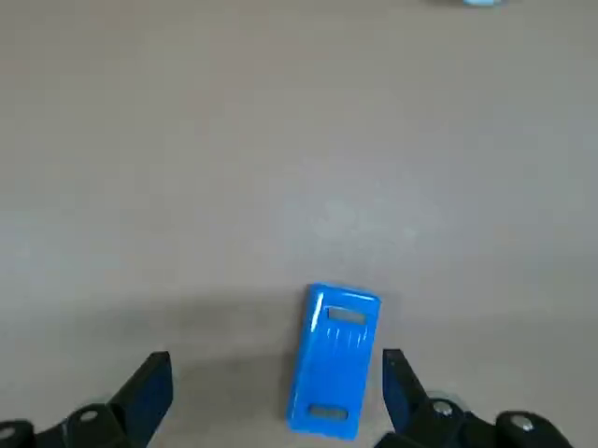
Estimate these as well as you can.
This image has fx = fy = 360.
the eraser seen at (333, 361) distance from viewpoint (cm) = 27.0
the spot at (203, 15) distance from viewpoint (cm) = 32.6
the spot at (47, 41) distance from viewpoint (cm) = 31.8
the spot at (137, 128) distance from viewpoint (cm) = 31.3
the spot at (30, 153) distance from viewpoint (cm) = 30.7
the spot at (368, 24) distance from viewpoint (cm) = 33.2
